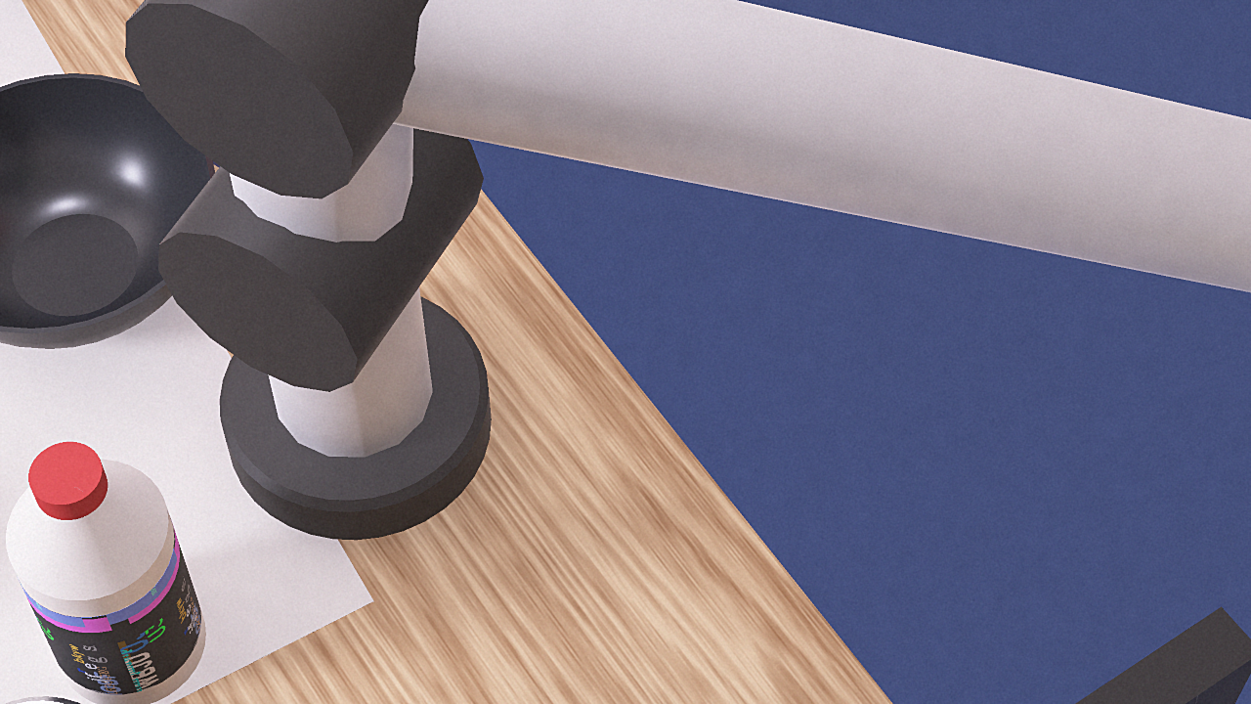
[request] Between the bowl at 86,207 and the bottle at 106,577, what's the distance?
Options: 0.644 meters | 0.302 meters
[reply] 0.302 meters
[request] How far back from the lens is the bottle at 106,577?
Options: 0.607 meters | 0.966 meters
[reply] 0.966 meters
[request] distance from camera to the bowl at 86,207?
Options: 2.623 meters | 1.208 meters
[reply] 1.208 meters
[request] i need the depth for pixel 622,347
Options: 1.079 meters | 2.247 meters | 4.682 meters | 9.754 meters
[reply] 2.247 meters
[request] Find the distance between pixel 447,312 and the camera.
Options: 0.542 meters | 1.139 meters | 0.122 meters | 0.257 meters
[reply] 1.139 meters
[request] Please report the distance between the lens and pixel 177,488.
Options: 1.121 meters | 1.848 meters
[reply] 1.121 meters
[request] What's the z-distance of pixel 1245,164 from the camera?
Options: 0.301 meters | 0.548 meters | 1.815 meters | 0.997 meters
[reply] 0.997 meters
